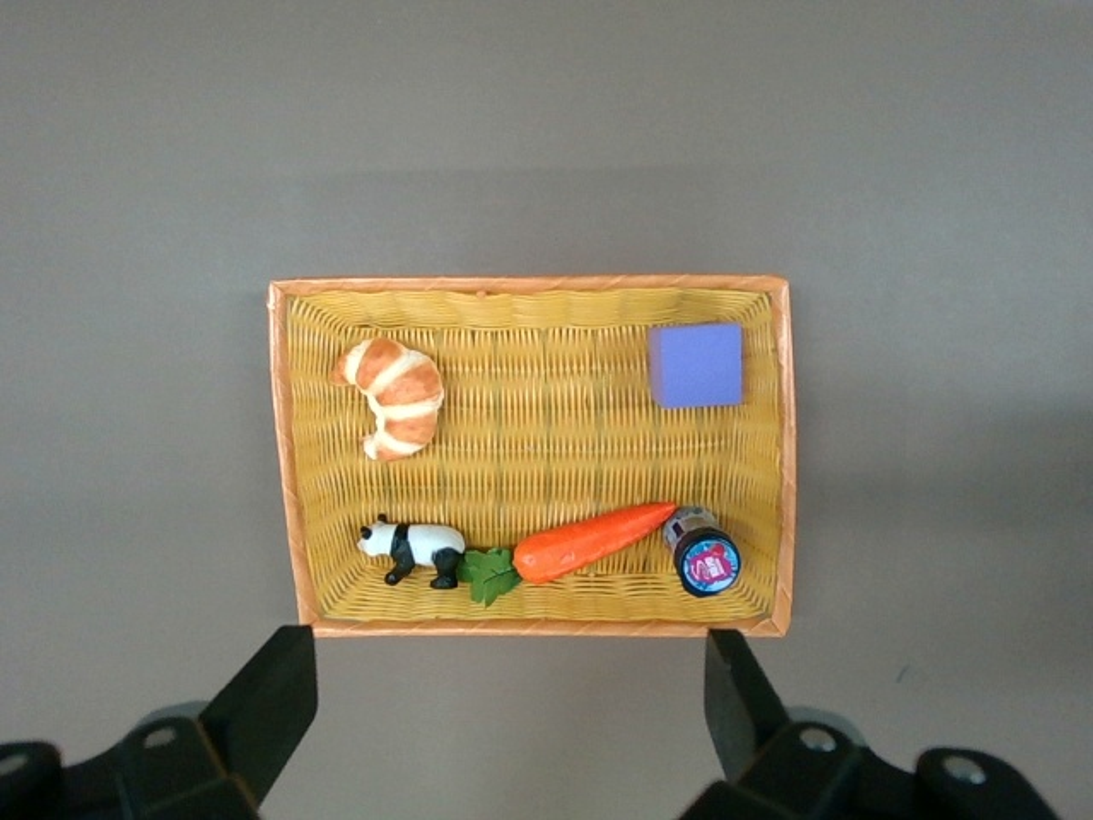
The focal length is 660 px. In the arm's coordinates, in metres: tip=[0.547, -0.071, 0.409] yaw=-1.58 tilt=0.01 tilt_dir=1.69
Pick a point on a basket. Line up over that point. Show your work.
Basket: at (555, 436)
Where the gripper would land: (545, 447)
Error right in the picture ≈ 0.009 m
Error up in the picture ≈ 0.009 m
Picture right, in the arm's axes = (cos(yaw), sin(yaw)) = (cos(-1.58), sin(-1.58)) = (-0.009, -1.000)
Picture up, in the arm's axes = (-sin(yaw), cos(yaw)) = (1.000, -0.009)
Move = error right * picture right + error up * picture up = 0.009 * (-0.009, -1.000) + 0.009 * (1.000, -0.009) = (0.009, -0.009) m
Goal = tip + move = (0.547, -0.071) + (0.009, -0.009) = (0.556, -0.080) m
Length of the move = sqrt(0.009^2 + (-0.009)^2) = 0.013 m
Lined up to begin with (within 0.02 m)? 0.013 < 0.02, so yes
